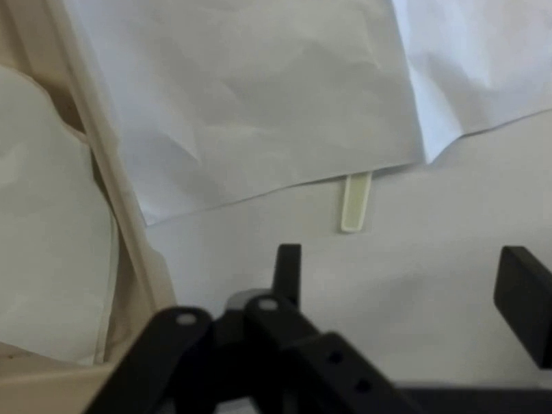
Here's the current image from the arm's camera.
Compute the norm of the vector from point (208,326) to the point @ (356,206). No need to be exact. About 11 cm
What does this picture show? A black gripper is above a white surface, where a pale, narrow object sticks out from under a white, paper-like sheet.
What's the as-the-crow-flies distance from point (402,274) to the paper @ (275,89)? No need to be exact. About 10 cm
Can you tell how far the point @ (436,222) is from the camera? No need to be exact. About 21 cm
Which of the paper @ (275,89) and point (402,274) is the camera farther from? Point (402,274)
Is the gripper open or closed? The gripper looks open, with its black fingers apart.
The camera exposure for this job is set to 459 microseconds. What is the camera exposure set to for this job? 459 microseconds
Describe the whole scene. White, slightly creased sheets that look like paper lie across the top of a pale surface, with the end of a thin, pale yellow-green object showing from beneath one. On the left is a beige edge, like the rim of a tray or box, with another whitish sheet-like item beyond it. Black gripper parts are in the foreground at the bottom and right.
